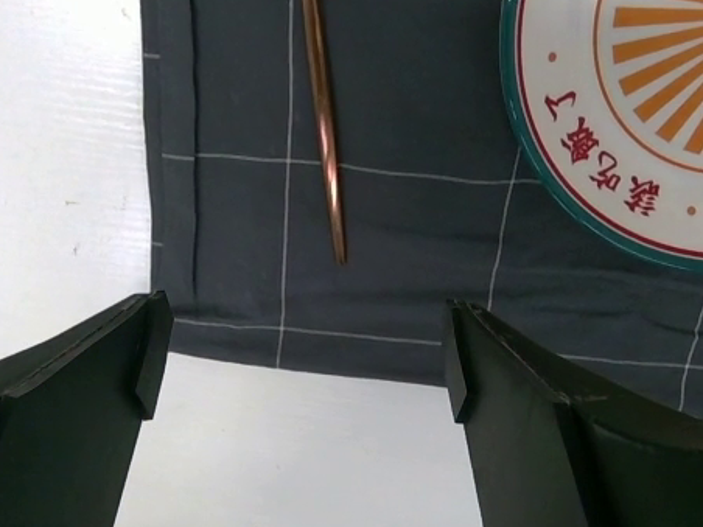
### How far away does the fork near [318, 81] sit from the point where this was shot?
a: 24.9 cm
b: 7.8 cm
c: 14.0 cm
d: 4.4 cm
a: 24.9 cm

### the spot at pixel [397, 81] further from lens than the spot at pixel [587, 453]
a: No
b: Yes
b: Yes

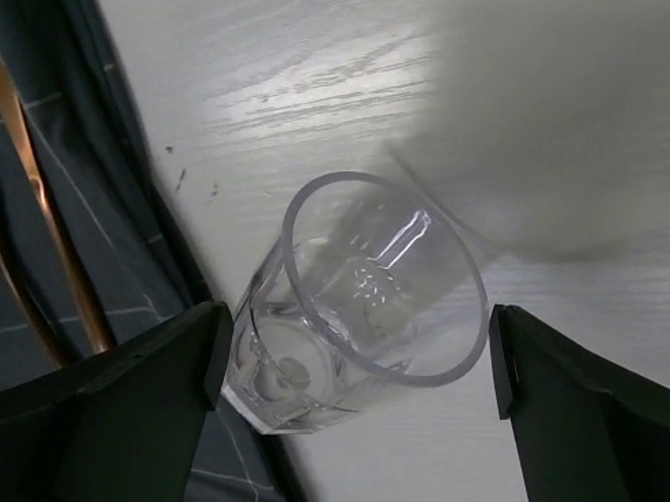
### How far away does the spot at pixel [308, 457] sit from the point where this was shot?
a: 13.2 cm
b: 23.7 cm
b: 23.7 cm

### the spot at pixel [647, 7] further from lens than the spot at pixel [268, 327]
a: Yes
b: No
b: No

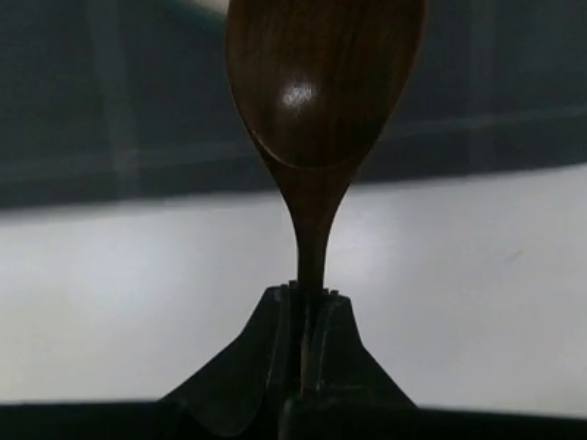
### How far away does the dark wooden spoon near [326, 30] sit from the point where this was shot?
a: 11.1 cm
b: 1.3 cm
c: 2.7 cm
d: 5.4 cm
a: 11.1 cm

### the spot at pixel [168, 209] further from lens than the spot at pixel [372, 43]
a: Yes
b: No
a: Yes

